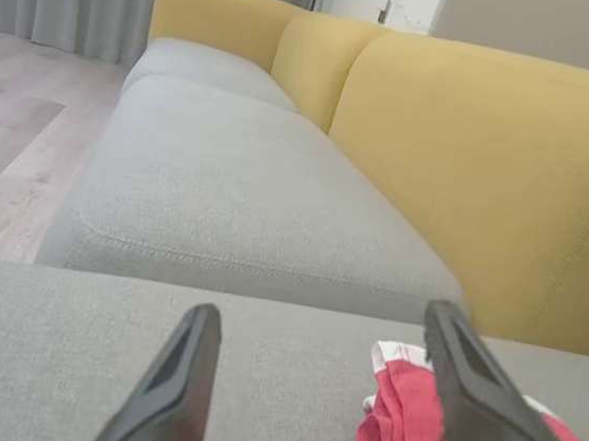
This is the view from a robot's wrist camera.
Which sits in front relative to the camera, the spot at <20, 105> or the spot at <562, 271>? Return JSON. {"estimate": "spot at <562, 271>"}
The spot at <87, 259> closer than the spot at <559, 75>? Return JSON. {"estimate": true}
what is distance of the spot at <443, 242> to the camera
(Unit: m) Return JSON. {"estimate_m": 0.895}
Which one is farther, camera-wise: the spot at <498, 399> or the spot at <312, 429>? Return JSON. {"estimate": "spot at <312, 429>"}
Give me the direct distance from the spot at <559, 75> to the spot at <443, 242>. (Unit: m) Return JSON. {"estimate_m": 0.314}
